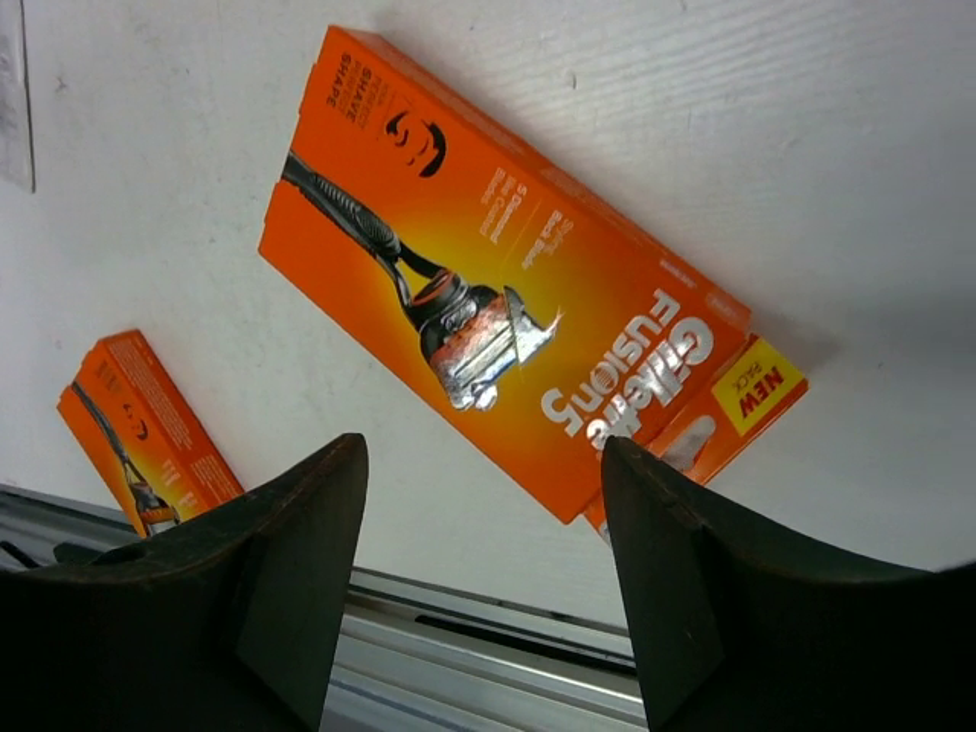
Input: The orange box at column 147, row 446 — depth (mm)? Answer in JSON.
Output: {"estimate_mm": 365}
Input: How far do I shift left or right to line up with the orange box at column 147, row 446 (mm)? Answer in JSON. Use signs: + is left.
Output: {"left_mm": 204}
